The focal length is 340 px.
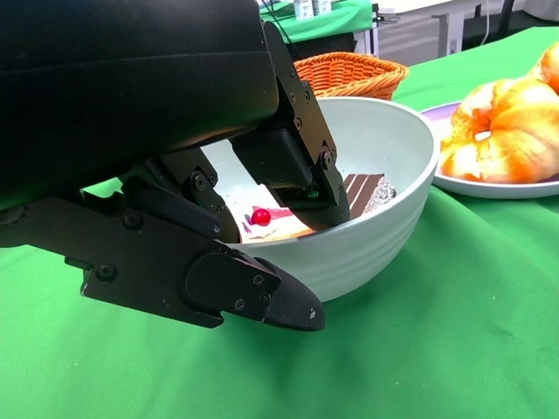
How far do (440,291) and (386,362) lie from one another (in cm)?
6.5

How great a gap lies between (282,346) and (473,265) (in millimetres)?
145

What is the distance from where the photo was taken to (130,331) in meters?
0.25

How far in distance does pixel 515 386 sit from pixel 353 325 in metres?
0.09

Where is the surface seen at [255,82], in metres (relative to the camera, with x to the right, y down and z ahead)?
(-0.008, -0.033, 0.087)

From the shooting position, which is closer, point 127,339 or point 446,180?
point 127,339

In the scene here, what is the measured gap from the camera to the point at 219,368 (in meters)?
0.21

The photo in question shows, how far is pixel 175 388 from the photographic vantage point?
0.21 metres

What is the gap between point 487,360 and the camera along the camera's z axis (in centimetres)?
18.6

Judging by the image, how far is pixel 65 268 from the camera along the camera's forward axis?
333mm

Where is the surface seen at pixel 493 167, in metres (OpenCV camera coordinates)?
(0.182, -0.037, 0.296)

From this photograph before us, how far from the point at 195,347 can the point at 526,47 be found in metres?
0.74

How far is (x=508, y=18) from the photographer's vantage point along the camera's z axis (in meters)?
1.57

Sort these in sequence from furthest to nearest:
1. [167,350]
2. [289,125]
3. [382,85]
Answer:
[382,85]
[167,350]
[289,125]

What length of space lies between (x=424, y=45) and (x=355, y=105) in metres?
3.89

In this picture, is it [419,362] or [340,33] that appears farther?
[340,33]

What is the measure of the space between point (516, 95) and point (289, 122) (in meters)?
0.26

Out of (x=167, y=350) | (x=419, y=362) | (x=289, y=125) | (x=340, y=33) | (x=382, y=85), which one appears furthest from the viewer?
(x=340, y=33)

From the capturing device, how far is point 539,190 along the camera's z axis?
0.889 feet

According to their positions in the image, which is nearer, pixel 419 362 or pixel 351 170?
pixel 419 362

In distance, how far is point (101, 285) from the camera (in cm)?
8.2

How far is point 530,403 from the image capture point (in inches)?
6.52

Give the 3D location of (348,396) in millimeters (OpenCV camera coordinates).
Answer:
(35, 102, 185)
